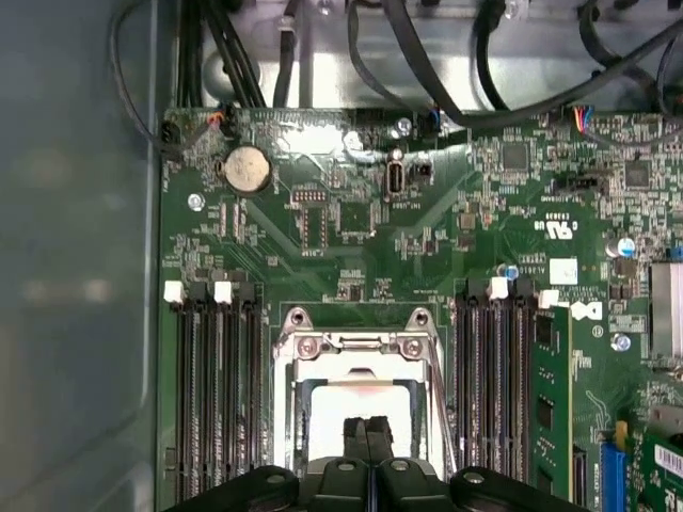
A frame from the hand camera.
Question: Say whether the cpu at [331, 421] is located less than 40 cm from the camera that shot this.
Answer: Yes

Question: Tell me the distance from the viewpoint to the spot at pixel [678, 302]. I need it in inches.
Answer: 7.3 in

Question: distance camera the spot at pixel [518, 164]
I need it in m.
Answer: 0.198 m

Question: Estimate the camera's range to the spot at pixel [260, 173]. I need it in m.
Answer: 0.189 m

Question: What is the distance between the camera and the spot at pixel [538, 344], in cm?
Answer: 18.4 cm

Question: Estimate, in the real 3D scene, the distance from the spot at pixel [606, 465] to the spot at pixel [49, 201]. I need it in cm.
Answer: 24.4 cm

